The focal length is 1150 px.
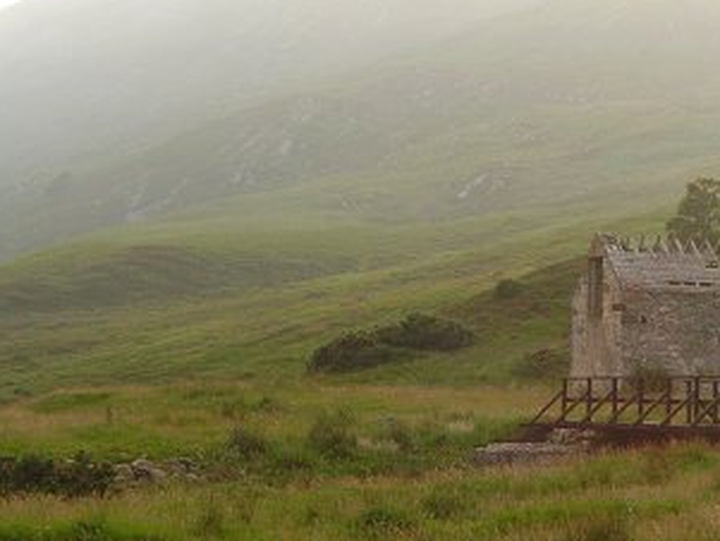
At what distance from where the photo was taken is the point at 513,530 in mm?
16729

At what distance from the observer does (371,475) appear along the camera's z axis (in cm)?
2711

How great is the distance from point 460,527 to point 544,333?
147 feet

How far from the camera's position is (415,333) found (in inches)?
2414

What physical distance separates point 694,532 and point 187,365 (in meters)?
61.4

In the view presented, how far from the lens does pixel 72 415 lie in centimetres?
3853

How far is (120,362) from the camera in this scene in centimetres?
8065

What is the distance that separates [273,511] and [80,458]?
7499 millimetres

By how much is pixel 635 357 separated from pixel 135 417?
2119 centimetres

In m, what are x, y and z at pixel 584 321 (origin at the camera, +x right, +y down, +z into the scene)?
(10.23, 2.36, 51.55)

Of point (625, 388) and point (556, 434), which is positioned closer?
point (556, 434)

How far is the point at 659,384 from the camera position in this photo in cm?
4609

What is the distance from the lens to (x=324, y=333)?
257ft

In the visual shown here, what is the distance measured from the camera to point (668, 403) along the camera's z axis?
32402 millimetres

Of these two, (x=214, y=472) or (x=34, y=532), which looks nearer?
(x=34, y=532)

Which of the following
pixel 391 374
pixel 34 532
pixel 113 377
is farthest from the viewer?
pixel 113 377

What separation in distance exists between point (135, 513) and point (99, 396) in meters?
24.7

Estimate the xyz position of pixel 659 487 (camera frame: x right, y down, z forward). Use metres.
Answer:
(5.64, 4.10, 21.11)

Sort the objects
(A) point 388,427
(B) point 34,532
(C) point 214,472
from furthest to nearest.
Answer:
1. (A) point 388,427
2. (C) point 214,472
3. (B) point 34,532

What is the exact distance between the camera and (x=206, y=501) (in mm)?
22203

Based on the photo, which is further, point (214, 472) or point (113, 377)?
point (113, 377)

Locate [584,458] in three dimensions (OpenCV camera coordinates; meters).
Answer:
(5.33, 4.47, 26.77)

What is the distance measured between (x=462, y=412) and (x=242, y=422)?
24.8 ft
